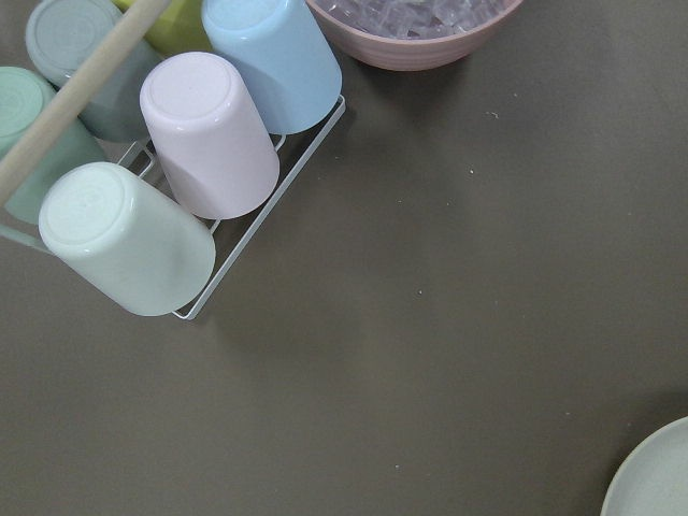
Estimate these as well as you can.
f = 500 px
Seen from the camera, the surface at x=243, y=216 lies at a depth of 42.4 centimetres.
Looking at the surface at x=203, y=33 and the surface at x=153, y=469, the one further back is the surface at x=153, y=469.
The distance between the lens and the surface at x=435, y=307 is 40.2 centimetres.
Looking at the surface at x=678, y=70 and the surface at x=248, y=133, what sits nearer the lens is the surface at x=248, y=133.
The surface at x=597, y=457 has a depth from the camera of 37.5 centimetres.
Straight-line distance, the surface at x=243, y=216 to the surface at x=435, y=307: 17.8 centimetres.
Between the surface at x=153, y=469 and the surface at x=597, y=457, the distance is 33.9 centimetres.
